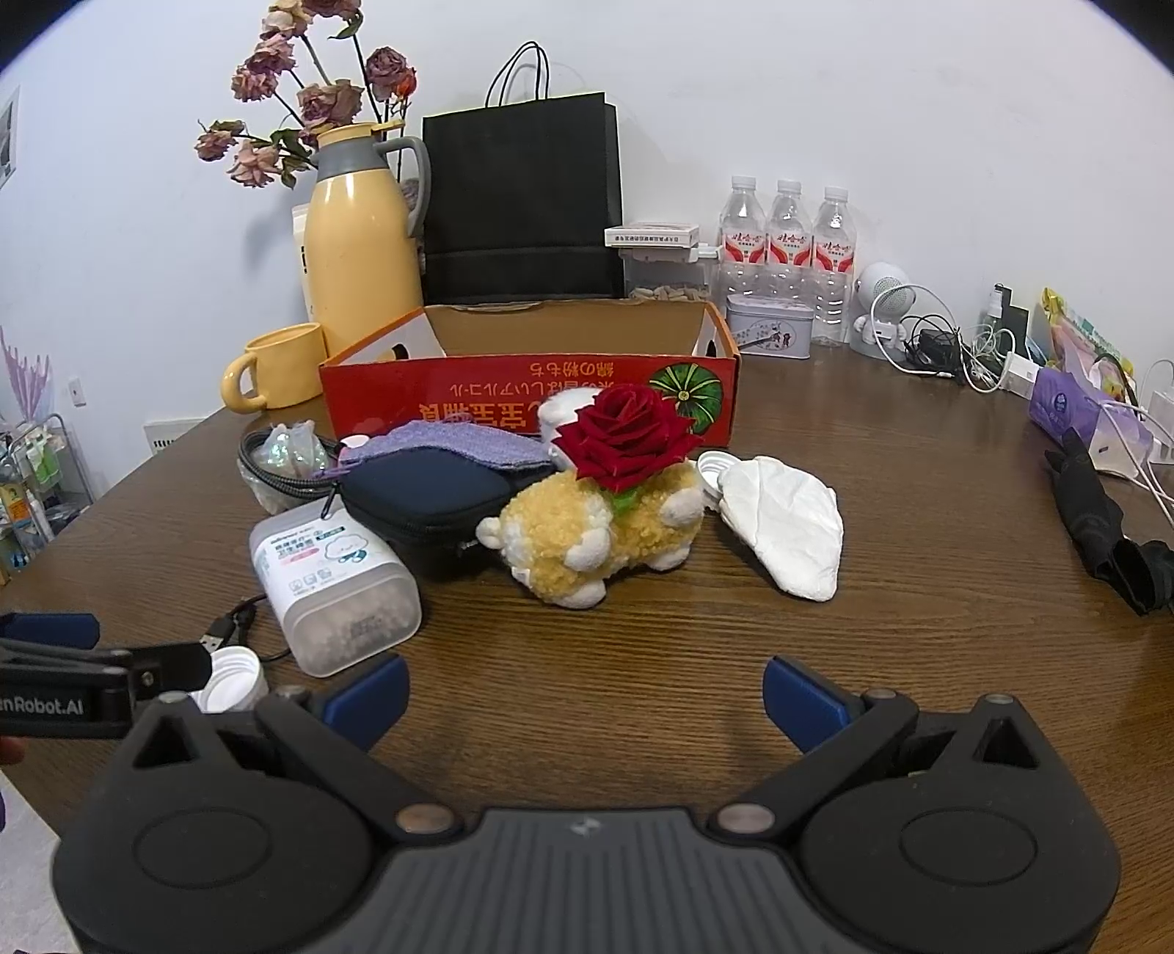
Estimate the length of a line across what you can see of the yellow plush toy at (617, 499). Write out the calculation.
Real size ≈ 10.0 cm
Edge pixels: (537, 595), (685, 419)
Size in the image = √((685 − 537)² + (595 − 419)²) = 230 px
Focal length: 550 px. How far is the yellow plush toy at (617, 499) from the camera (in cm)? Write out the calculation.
Distance from the camera = focal length × real size ÷ size in the image = 550 × 10.0 ÷ 230 = 23.9 cm
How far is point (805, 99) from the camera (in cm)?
51.4
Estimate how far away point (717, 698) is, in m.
0.207
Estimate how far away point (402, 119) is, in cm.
45.6
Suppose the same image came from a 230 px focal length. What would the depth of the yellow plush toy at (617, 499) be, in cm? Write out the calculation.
Distance from the camera = focal length × real size ÷ size in the image = 230 × 10.0 ÷ 230 = 10.0 cm
